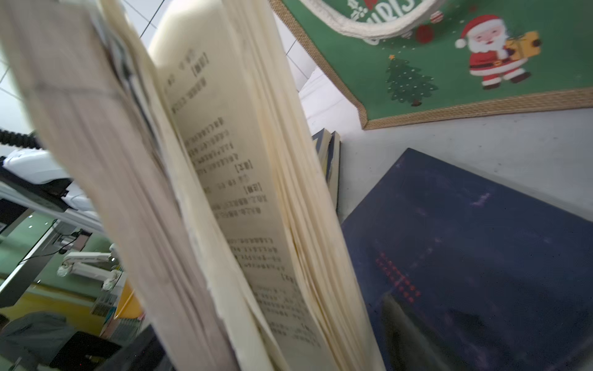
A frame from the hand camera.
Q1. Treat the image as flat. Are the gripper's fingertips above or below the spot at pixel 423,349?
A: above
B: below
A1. A

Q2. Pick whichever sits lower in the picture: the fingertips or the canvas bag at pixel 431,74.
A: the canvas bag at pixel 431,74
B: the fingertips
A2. B

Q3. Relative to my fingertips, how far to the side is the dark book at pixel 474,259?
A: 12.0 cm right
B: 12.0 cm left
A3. A

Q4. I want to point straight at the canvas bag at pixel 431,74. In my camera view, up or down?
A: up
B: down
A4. A

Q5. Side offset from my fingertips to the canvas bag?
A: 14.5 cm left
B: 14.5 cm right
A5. B

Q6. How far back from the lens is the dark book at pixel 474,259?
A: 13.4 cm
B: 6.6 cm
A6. A

